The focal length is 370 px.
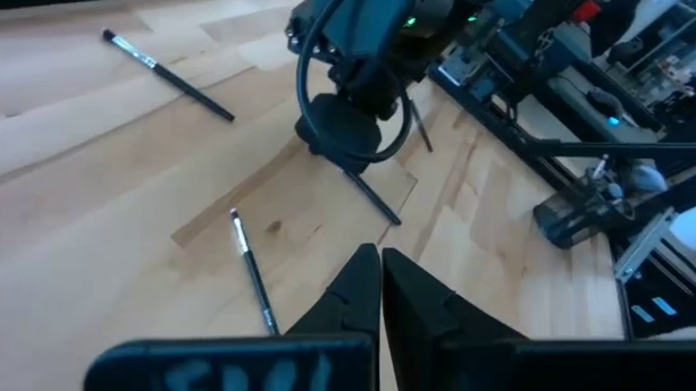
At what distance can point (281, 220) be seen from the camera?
317mm

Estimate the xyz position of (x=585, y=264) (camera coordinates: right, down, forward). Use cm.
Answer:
(36.8, 10.8, 56.2)

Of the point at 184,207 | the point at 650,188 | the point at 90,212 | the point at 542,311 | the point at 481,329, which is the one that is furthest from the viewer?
the point at 650,188

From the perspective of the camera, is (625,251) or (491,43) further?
(625,251)

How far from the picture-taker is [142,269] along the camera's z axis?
23.8 cm

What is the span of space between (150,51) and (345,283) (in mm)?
365

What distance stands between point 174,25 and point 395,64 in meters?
0.258

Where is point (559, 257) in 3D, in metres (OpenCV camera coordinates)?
(0.309, 0.092, 0.532)

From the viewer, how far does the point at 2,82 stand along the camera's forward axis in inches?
10.26

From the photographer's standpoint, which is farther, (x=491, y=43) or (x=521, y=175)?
(x=521, y=175)

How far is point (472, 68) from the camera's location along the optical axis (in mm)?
690

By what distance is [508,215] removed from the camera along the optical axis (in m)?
0.523

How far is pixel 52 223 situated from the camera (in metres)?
0.226

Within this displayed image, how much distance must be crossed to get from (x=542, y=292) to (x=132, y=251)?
45.1 cm

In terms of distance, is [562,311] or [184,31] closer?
[184,31]

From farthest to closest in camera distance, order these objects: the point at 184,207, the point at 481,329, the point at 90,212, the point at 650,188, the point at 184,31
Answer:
the point at 650,188, the point at 184,31, the point at 184,207, the point at 90,212, the point at 481,329

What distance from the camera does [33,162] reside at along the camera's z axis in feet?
0.789

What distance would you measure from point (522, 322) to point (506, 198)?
0.204 metres

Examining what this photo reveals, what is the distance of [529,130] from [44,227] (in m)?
0.786

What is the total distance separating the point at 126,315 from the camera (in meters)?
0.218

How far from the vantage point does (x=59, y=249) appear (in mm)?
220

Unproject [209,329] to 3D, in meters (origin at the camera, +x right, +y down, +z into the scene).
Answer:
(-0.090, 0.087, 0.238)

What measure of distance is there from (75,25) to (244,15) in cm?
19.9
